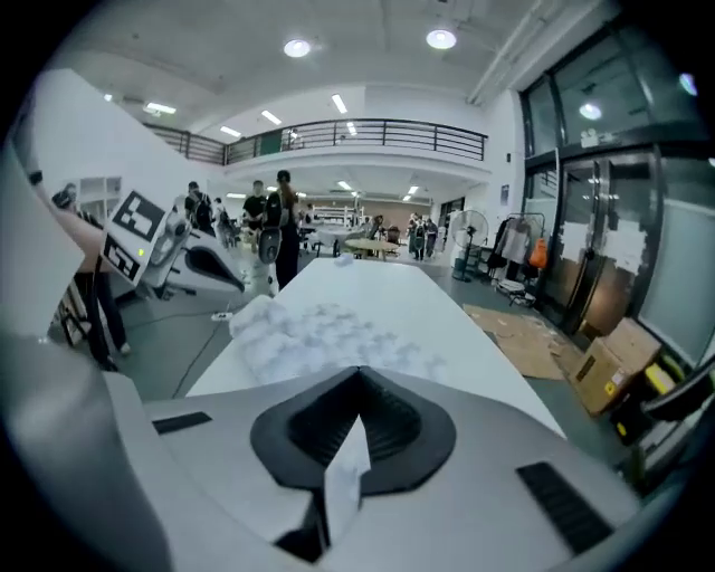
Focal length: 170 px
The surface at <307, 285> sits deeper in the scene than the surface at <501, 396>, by 35.8 centimeters.
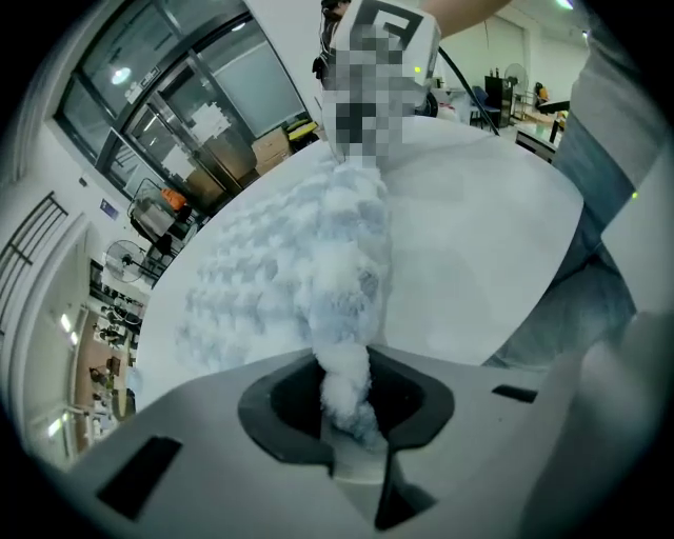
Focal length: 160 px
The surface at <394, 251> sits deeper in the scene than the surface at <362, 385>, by 7.2 centimeters.
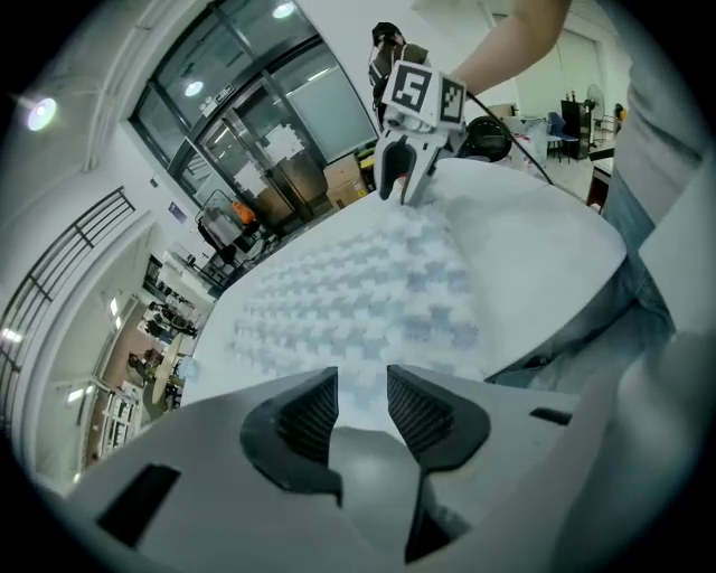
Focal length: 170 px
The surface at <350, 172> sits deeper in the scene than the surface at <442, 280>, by 175.1 centimeters.
